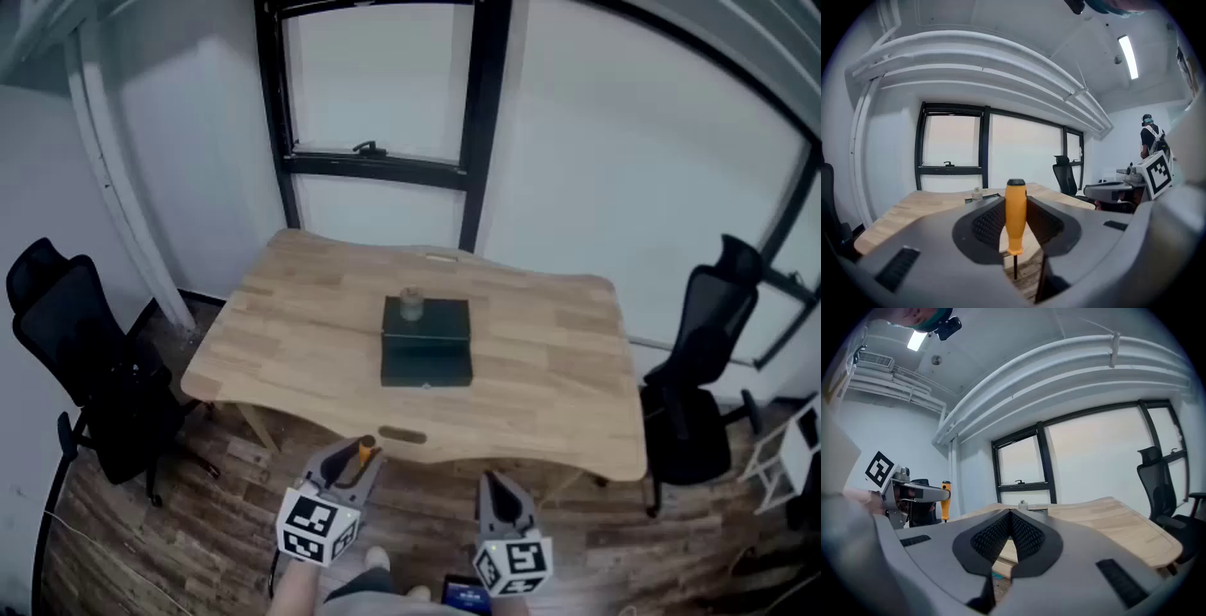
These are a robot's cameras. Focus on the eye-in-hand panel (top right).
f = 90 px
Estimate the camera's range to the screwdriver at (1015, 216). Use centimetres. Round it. About 9 centimetres.
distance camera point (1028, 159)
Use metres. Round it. Somewhere near 1.44 metres.
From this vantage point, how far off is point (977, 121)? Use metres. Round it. I'd say 1.11 metres.
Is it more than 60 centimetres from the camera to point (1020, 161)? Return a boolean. true
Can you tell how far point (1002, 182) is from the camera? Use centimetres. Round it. It's 126 centimetres away.
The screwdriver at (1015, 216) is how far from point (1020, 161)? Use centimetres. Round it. About 129 centimetres.
